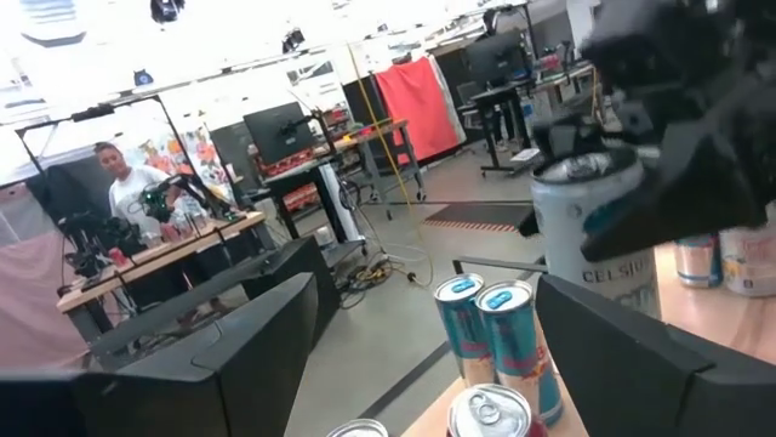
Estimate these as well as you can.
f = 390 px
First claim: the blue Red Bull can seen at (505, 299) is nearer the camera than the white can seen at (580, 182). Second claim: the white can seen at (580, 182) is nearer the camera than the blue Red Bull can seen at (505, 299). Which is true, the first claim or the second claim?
The second claim
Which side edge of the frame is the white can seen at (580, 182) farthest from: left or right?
Left
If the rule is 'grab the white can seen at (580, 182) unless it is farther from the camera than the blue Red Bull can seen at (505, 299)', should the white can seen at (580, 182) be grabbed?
Yes
